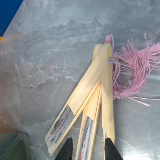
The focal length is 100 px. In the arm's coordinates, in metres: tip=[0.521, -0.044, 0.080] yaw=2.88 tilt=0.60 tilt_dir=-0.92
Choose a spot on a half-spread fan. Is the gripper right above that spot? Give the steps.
Half-spread fan: at (105, 86)
Spot straight below the gripper: (106, 123)
Gap right in the image ≈ -0.003 m
Gap up in the image ≈ 0.049 m
Image right, in the arm's axes = (cos(yaw), sin(yaw)) = (cos(2.88), sin(2.88)) = (-0.966, 0.259)
Image up, in the arm's axes = (-sin(yaw), cos(yaw)) = (-0.259, -0.966)
Move = gap right × image right + gap up × image up = -0.003 × (-0.966, 0.259) + 0.049 × (-0.259, -0.966) = (-0.010, -0.048) m
Target = tip + move = (0.521, -0.044) + (-0.010, -0.048) = (0.511, -0.092) m
Distance to move = √((-0.010)² + (-0.048)²) = 0.049 m
Lined up (within 0.02 m)? 0.049 ≥ 0.02, so no
